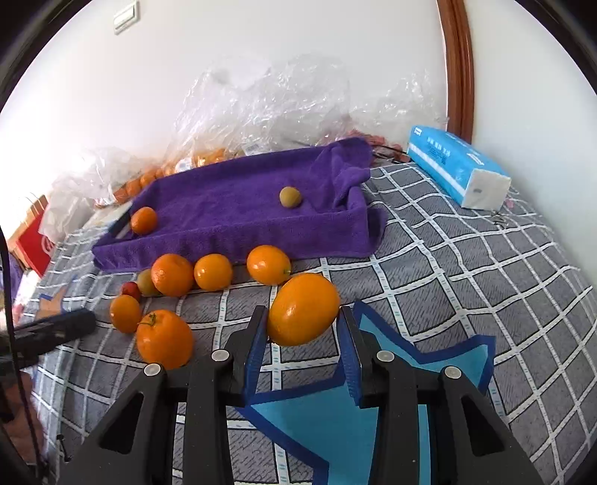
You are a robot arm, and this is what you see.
(1) Pixel (234, 353) is less than 6 inches from camera, true?
Solution: Yep
(2) Does the camera see pixel (168, 159) from a shorter distance than pixel (246, 446)?
Solution: Nope
(3) Range to pixel (113, 312)? [inches]
Solution: 5.6
(4) is the camera less than 10 inches away from pixel (220, 316)
Solution: Yep
(5) Work out how far pixel (349, 145) is from the camera's viewpoint. [inches]
Solution: 12.8
(6) Distance from camera to pixel (481, 354): does it exceed 2 inches?
Solution: Yep
